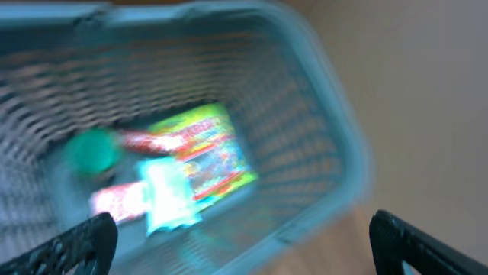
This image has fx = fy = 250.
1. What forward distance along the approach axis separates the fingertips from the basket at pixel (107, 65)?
Something like 25.1 centimeters.
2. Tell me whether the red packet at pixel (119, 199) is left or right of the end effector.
I'd say left.
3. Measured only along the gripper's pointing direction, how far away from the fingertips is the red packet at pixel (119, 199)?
The red packet at pixel (119, 199) is 25.3 centimeters ahead.
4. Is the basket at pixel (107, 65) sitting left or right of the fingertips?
I'm going with left.
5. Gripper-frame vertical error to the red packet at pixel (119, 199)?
The up/down move of the end effector in its own frame that lines it up with the red packet at pixel (119, 199) is 20.1 centimeters down.
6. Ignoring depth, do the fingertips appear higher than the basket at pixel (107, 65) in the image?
No.
